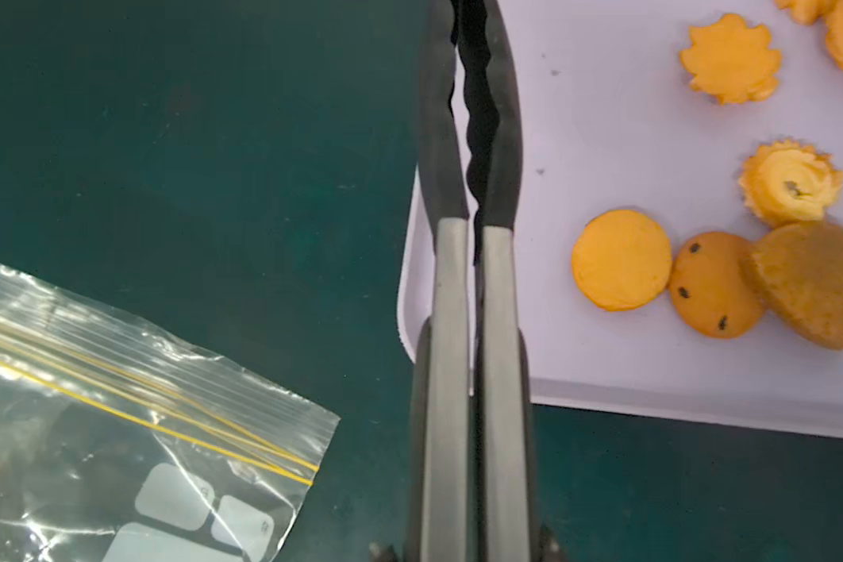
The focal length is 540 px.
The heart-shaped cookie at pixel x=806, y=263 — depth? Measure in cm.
I'd estimate 22.5 centimeters.
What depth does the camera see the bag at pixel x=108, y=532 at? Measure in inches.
8.7 inches from the camera.
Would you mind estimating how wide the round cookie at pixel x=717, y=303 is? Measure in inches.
Approximately 1.3 inches.
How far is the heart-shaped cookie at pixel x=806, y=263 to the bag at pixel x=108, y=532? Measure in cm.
About 30.9 centimeters, straight-line.
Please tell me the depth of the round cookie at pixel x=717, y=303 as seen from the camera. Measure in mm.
I'd say 231 millimeters.
